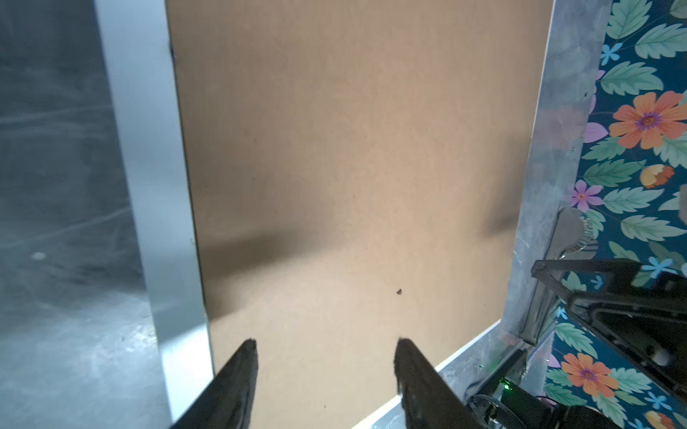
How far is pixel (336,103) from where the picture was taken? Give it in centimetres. ~12.2 centimetres.
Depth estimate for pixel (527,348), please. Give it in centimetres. ~45.7 centimetres.
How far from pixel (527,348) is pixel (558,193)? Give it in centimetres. ~27.7 centimetres.
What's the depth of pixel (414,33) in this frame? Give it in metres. ~0.140 metres.
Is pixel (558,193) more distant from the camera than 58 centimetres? No.
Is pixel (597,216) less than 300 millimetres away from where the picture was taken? No.
